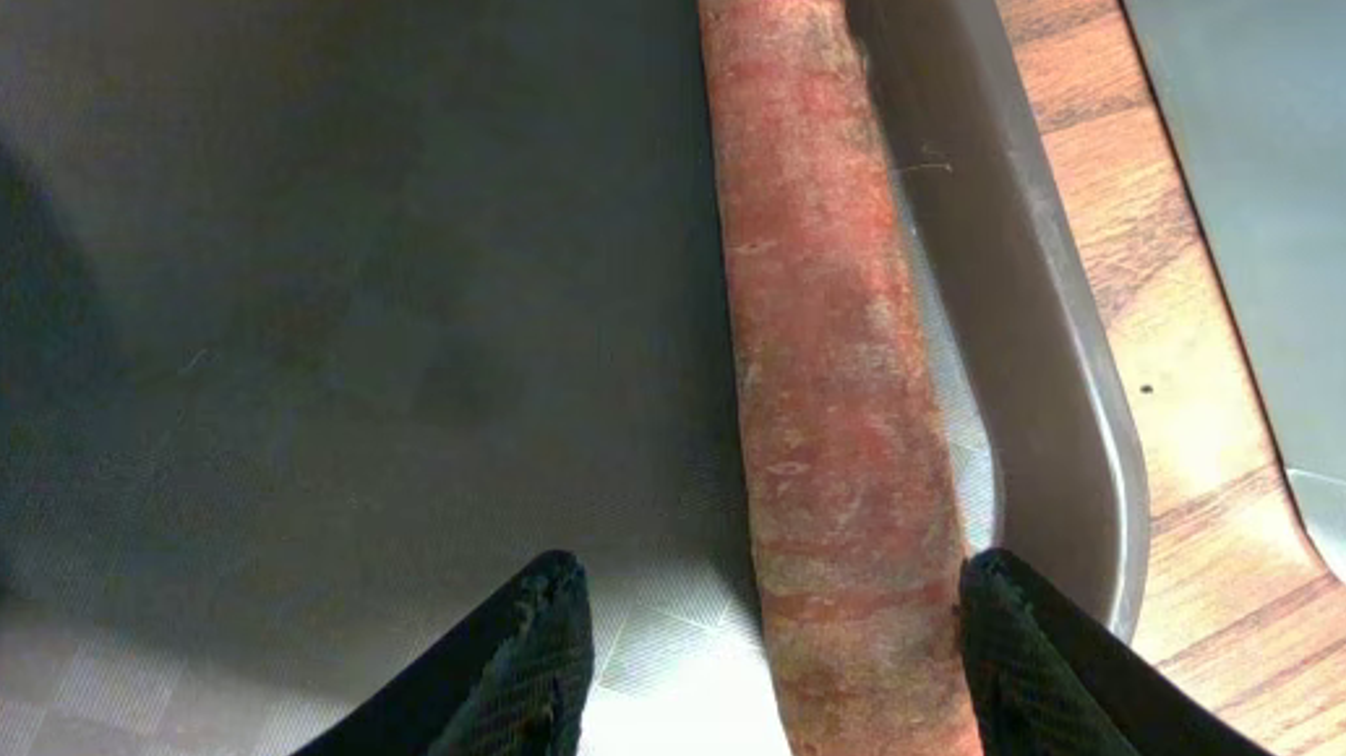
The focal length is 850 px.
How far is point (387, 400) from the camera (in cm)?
11.0
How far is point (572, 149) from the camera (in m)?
0.112
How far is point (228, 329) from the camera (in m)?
0.107
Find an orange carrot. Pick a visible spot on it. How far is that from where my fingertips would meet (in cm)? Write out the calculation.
Where the fingertips would meet: at (759, 596), depth ≈ 9.5 cm
Orange carrot: at (856, 538), depth ≈ 9.4 cm
Ahead = object depth - fingertip depth = 9.4 - 9.5 = -0.1 cm
Right of the fingertips ≈ 1.1 cm
Down from the fingertips ≈ -0.7 cm
Distance = √(ahead² + right² + down²) = √((-0.1)² + 1.1² + (-0.7)²) = 1.3 cm
